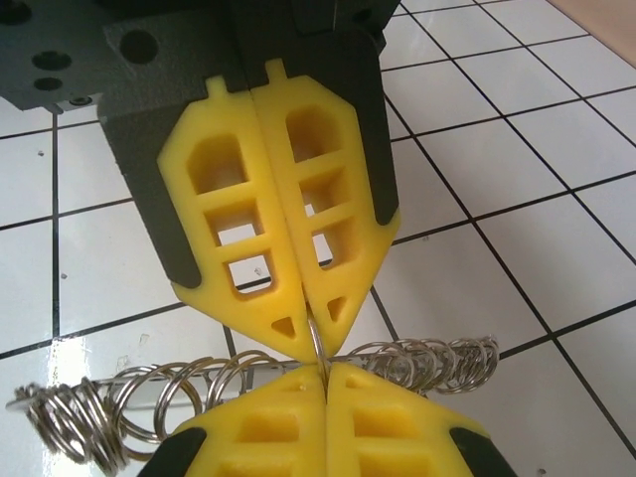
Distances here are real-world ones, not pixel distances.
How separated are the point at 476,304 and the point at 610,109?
289mm

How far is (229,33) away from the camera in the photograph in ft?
0.24

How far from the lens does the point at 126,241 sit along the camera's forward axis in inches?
11.01

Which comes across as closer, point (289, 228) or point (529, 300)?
point (289, 228)

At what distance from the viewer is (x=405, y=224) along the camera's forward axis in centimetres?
30.3

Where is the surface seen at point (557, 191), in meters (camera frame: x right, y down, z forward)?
(0.204, -0.044, 0.331)

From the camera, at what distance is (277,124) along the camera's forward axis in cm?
7.7

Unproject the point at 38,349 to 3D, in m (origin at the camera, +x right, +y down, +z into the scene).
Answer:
(-0.169, 0.065, 0.235)

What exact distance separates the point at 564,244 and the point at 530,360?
0.10 meters

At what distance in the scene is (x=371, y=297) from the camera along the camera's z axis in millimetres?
267

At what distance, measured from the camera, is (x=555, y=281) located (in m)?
0.28

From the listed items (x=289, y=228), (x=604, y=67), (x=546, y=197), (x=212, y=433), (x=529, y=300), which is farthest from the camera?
(x=604, y=67)

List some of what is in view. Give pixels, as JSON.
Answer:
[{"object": "keyring", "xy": [316, 343]}]

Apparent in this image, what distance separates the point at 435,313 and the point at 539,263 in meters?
0.10

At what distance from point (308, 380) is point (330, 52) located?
0.07 metres

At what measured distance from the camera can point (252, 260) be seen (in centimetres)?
27.8

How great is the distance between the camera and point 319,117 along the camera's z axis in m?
0.08

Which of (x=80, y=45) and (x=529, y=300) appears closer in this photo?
(x=80, y=45)
